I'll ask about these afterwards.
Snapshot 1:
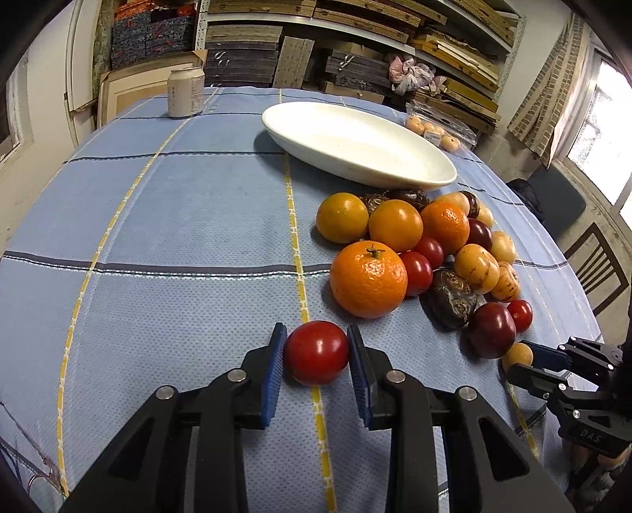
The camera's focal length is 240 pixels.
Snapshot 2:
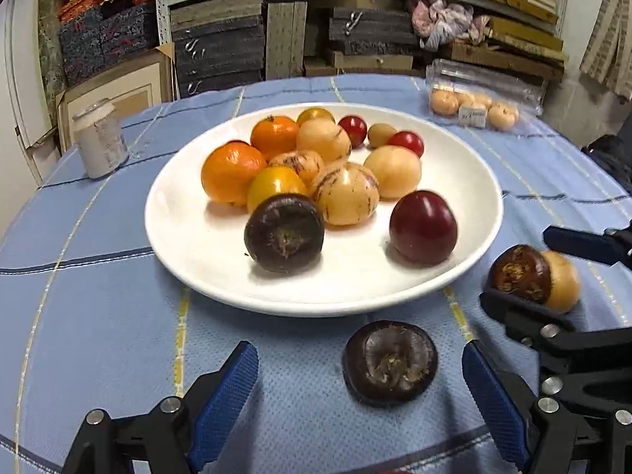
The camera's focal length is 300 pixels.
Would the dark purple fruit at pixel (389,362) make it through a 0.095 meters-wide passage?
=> yes
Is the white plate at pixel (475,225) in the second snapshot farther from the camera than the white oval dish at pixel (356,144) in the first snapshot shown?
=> no
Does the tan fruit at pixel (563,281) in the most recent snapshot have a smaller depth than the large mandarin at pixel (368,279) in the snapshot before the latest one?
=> no
